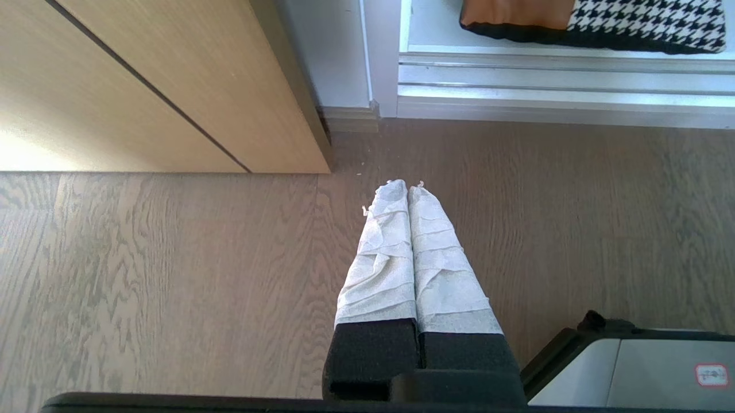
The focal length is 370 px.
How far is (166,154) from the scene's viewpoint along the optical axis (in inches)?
23.72

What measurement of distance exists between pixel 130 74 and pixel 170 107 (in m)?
0.068

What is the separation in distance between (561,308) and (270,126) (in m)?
0.571

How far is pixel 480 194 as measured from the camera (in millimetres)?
701

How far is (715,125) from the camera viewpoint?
2.290ft

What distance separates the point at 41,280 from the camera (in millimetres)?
687

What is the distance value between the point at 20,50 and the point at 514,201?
0.703 m

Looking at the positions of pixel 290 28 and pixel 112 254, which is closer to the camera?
pixel 290 28

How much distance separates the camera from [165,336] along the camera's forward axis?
0.657m

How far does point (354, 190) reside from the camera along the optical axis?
707 mm

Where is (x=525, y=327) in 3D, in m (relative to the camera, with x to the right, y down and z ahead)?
(0.271, 0.202, 0.650)

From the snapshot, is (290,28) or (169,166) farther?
(169,166)

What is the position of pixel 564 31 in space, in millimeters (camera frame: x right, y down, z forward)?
(318, -295, 608)

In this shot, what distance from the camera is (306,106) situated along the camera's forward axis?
475 millimetres

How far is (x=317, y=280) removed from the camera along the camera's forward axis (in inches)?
26.34

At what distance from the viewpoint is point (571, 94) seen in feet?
2.169

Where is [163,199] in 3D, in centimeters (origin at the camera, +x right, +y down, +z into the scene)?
(-38.7, -2.4, 70.0)

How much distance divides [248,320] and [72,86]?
0.431 metres

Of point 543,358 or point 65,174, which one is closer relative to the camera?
point 543,358

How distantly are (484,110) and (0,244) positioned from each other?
94.9 cm

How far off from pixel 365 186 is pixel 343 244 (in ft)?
0.387
